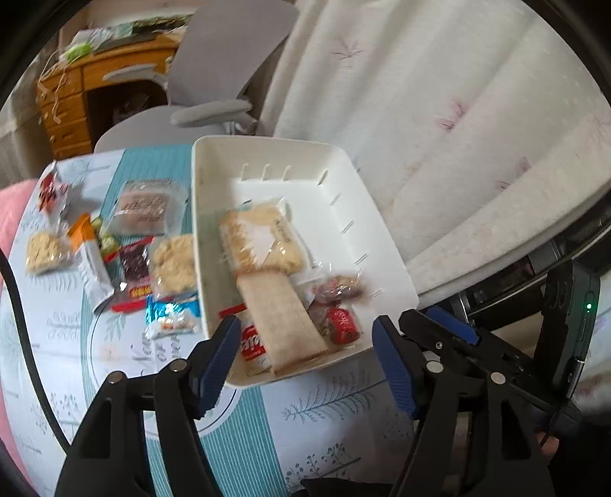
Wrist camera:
**Question:** Tell me whether the spot at 316,458 is closer to the camera than the spot at 487,356. Return JSON.
**Answer:** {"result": false}

**Question:** i need the depth for the spot at 375,152
(Unit: cm) Return JSON.
**Answer:** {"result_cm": 34.8}

**Question:** Find the depth of the spot at 382,257. (Unit: cm) Return JSON.
**Answer:** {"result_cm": 32.1}

**Question:** How far away does the spot at 117,216 sit from the point where this was shot? (Unit: cm) Return JSON.
**Answer:** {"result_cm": 23.1}

